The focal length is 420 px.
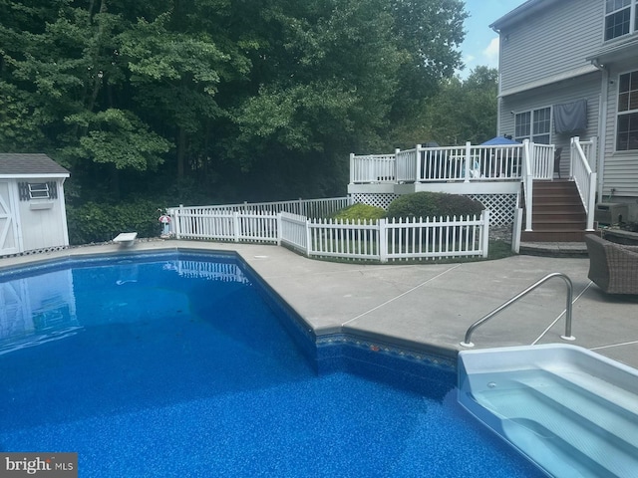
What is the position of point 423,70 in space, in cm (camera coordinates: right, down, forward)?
(550, -893, 2203)

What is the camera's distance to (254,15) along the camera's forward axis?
14852 mm

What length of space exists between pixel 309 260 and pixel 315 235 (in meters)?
0.64

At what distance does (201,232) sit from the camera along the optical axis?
13.5 metres

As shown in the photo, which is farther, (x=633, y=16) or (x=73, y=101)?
(x=73, y=101)

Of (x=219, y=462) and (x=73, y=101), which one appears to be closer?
(x=219, y=462)

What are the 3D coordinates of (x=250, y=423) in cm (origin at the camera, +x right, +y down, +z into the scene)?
(-63, 172, 387)

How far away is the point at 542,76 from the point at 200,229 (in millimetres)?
12107

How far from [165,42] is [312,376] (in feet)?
39.2

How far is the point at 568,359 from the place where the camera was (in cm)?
404

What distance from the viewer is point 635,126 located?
34.0 ft

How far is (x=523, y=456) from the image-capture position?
10.5 feet

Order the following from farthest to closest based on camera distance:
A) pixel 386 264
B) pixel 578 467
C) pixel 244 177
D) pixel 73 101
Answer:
1. pixel 244 177
2. pixel 73 101
3. pixel 386 264
4. pixel 578 467

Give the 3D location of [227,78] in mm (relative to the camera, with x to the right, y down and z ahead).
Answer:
(-3153, -5565, 14414)

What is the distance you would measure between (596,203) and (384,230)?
20.9 feet

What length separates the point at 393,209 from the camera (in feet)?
32.3

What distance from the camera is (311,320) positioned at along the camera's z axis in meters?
5.29

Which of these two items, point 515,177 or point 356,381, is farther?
point 515,177

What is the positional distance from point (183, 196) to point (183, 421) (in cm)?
1304

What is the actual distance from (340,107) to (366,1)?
3.73m

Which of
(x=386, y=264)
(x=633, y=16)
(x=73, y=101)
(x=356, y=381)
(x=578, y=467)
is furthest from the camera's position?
(x=73, y=101)

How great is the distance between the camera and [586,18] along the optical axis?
39.1 feet

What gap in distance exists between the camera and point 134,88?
628 inches
